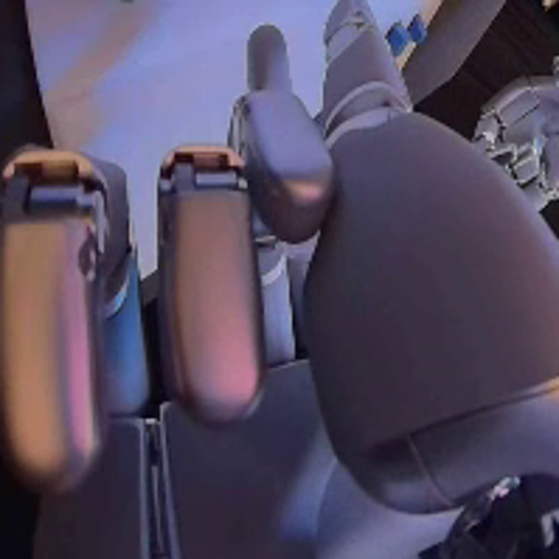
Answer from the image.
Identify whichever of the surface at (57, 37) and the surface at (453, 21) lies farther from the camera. surface at (453, 21)
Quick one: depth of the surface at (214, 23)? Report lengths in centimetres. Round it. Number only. 17
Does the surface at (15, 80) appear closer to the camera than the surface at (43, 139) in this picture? Yes.
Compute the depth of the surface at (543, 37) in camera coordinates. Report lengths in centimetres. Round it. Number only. 162
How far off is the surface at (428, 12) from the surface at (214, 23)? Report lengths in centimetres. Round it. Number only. 27
